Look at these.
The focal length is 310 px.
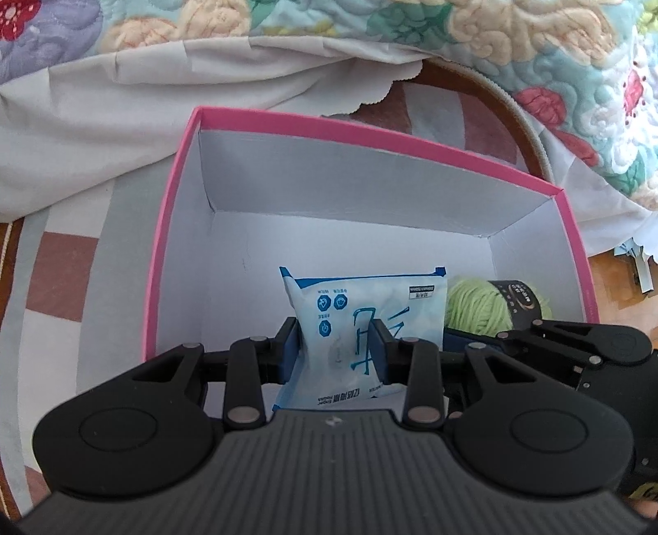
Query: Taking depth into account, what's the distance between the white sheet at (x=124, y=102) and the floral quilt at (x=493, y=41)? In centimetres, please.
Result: 26
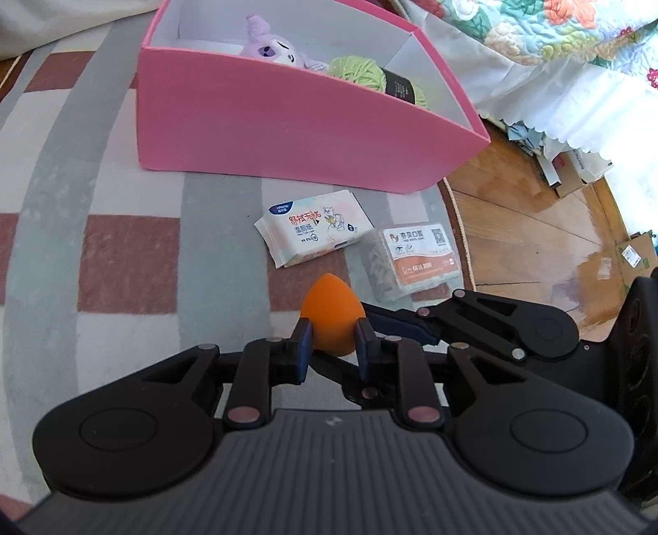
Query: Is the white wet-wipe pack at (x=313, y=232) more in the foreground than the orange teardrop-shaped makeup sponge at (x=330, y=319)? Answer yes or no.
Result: no
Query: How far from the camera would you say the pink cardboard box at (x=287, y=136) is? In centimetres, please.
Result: 20
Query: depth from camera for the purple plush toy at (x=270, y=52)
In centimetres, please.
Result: 22
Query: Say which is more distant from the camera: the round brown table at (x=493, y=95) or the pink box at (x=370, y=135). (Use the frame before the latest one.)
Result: round brown table
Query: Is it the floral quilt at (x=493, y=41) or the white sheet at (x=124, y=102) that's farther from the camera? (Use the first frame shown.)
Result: white sheet
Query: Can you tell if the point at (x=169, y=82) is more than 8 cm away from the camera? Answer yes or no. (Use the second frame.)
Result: yes
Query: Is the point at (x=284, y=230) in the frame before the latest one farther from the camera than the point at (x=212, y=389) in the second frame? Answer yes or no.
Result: yes
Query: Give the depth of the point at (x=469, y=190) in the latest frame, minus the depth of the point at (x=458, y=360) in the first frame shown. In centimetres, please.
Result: 33
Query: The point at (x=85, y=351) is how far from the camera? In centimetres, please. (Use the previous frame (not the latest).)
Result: 16
